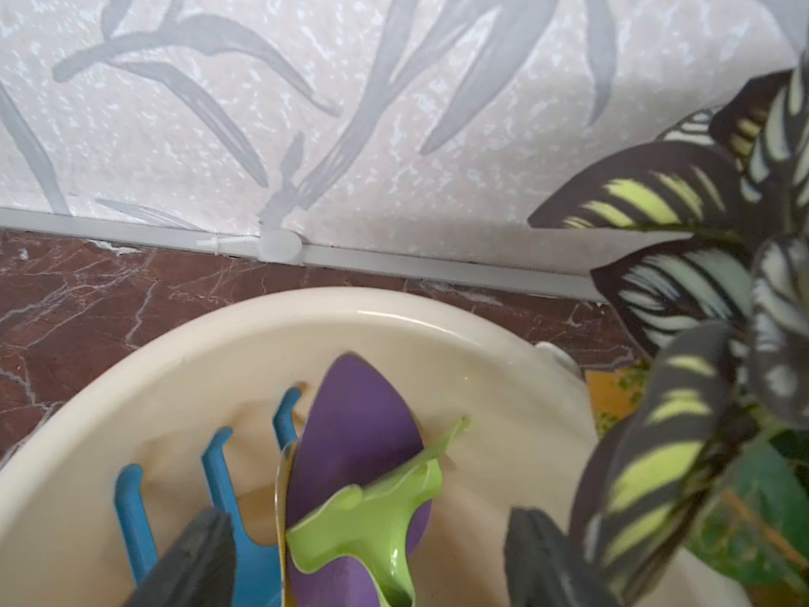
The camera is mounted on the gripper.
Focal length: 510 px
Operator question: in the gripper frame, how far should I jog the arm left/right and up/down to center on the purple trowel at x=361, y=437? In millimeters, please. Left by 3mm, then down by 63mm
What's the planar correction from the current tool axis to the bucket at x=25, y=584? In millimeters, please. Left by 100mm, then down by 61mm
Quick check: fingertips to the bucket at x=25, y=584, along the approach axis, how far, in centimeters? 2.6cm
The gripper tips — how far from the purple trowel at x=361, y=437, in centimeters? 10.2cm
